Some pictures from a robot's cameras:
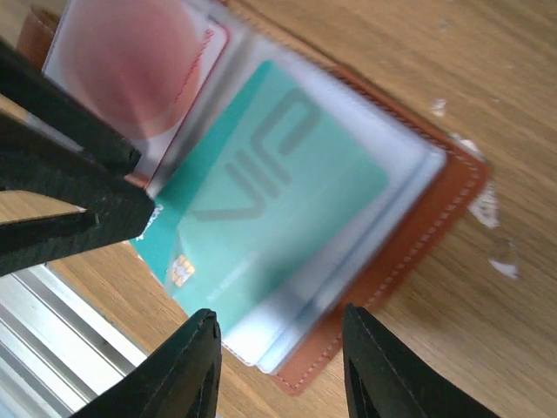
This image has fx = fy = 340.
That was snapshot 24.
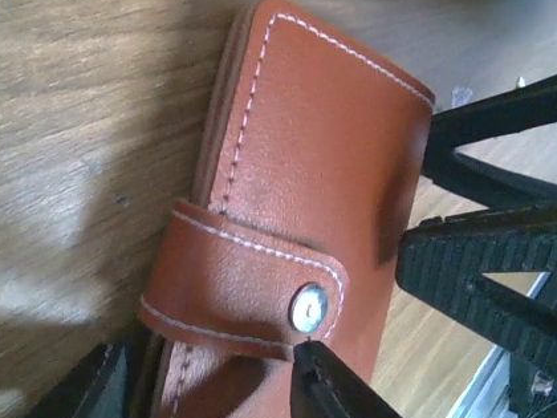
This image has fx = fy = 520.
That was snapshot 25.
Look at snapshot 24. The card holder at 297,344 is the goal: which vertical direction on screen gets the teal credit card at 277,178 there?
Down
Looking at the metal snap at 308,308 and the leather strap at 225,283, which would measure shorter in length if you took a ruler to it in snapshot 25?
The metal snap
